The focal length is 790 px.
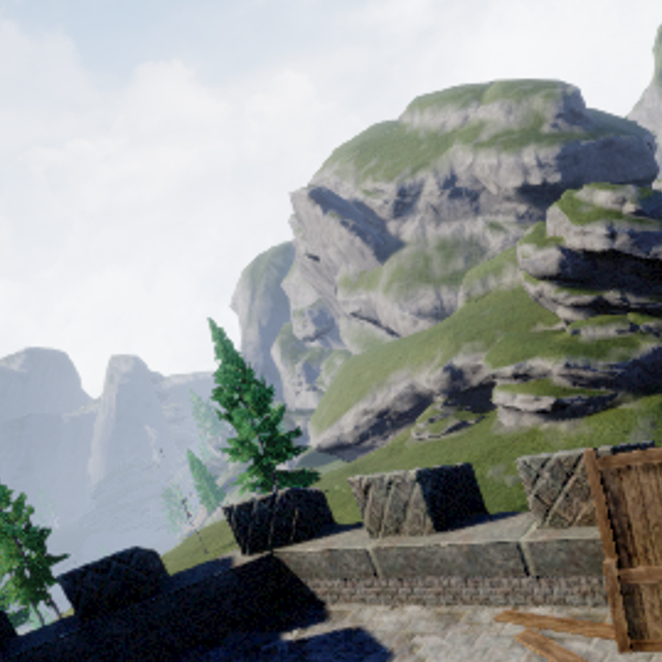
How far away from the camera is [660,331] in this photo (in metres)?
59.9

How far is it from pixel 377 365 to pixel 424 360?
651 cm

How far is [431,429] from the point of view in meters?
67.5

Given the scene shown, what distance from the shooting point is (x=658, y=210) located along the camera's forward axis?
60.8 metres

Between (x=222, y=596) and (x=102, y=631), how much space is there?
2025 mm

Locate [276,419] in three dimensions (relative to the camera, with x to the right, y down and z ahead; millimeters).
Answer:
(-2810, 5201, 44154)

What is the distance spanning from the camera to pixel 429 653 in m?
9.96

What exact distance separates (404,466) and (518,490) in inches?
502

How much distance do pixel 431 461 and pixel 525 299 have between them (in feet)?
67.6

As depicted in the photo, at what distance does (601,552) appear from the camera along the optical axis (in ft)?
30.2

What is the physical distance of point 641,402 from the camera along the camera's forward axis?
184 ft

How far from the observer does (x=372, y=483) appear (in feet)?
38.3

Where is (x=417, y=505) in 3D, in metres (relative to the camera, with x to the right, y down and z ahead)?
(1.30, 2.61, 11.27)

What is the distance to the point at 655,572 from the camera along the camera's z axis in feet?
26.7

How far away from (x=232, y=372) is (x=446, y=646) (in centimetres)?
3485

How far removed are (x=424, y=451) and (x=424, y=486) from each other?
53.9m

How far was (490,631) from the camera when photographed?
9.94 metres

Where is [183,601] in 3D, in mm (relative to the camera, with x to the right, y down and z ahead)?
(-2452, 4615, 13021)
